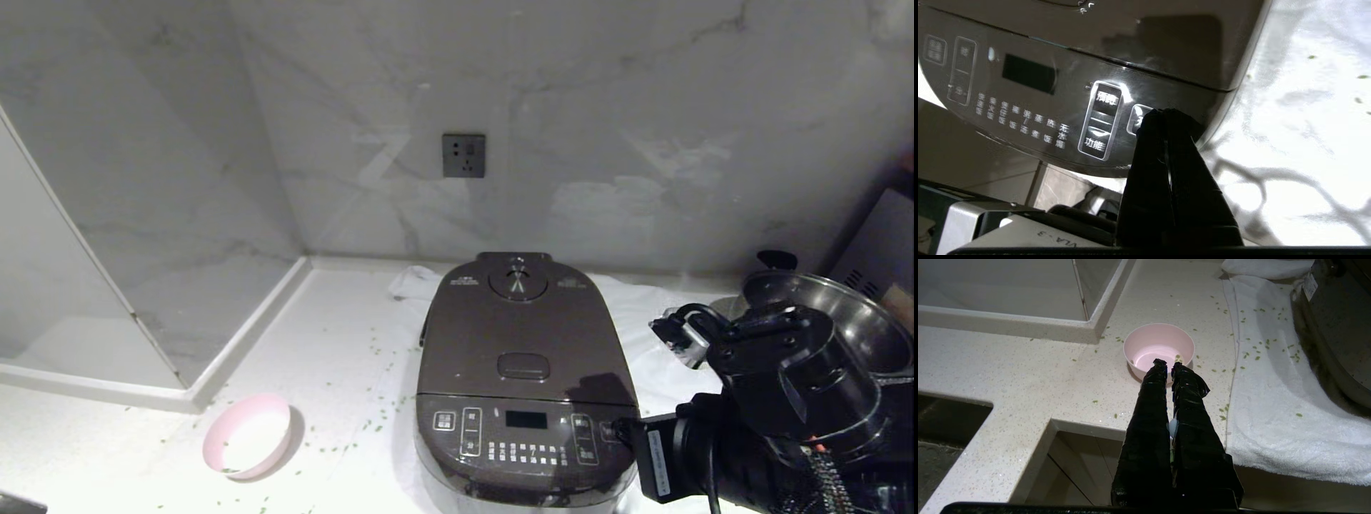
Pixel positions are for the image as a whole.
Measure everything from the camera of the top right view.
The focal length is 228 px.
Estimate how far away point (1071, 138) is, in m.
0.164
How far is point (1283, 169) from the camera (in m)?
0.292
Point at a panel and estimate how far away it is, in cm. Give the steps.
Position in the image: (1024, 74)
Opposite edges: (1040, 158), (1071, 50)
Apparent size = √((1071 - 1040)² + (158 - 50)²) = 112 px
Real size ≈ 8.4 cm
Distance = focal length × real size / apparent size = 228 × 8.4 / 112 = 17.1 cm
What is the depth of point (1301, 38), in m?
0.280
